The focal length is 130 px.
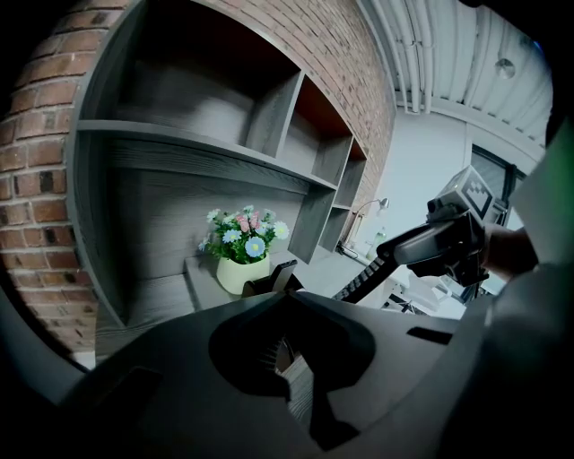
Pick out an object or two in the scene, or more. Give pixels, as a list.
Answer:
- remote [367,279]

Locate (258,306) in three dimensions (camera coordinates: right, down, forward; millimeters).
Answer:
(-17, 50, 78)

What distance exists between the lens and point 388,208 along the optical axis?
1.638 metres

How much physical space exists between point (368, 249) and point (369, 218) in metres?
1.097

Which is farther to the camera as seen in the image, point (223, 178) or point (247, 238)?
point (223, 178)

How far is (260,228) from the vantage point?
11.03 inches

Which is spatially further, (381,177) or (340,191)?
(381,177)

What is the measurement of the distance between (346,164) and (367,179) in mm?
689

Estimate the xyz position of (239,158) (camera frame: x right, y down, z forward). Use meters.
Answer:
(-0.104, -0.153, 0.271)

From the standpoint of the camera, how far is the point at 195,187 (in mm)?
276

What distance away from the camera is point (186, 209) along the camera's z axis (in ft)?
0.921

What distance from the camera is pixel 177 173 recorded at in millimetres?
233

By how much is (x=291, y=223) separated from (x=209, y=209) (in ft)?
1.166

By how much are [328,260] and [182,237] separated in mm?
627

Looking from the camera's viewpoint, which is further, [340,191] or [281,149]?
[340,191]

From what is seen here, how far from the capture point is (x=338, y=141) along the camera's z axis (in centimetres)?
44.5

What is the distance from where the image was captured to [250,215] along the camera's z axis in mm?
253

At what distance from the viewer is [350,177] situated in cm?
66.7
